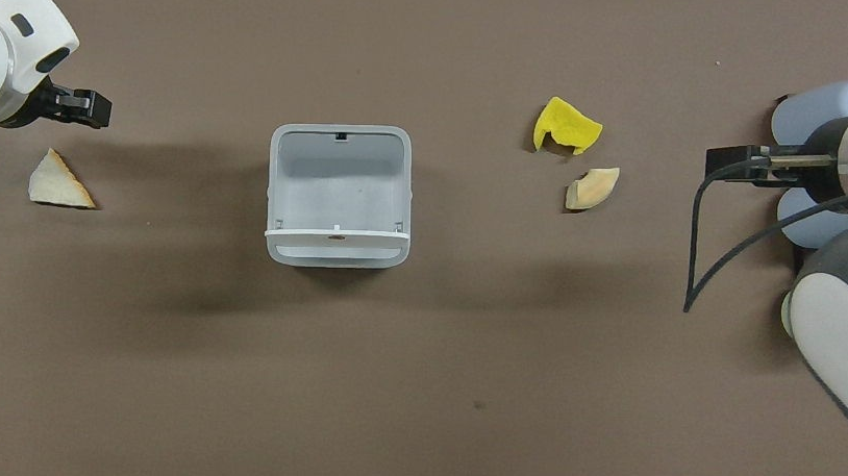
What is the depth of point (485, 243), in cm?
88.0
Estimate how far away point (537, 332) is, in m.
0.860
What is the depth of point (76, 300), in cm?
85.8
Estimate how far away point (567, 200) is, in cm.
87.8
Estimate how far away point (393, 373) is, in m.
0.853
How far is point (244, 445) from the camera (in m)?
0.844
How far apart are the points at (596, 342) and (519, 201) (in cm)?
19.2
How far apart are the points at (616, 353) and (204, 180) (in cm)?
54.3
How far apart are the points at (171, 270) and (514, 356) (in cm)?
42.6
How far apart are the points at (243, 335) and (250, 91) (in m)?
0.303
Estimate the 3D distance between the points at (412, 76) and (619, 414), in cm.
48.1
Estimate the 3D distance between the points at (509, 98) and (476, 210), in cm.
14.9
